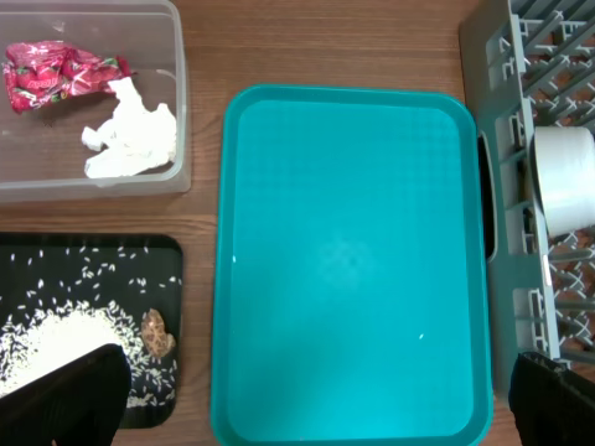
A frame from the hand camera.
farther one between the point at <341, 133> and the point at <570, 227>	The point at <341, 133>.
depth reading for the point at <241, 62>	50 cm.
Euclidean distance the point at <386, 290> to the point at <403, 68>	28 cm.
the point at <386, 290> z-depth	45 cm.
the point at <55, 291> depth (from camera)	44 cm.
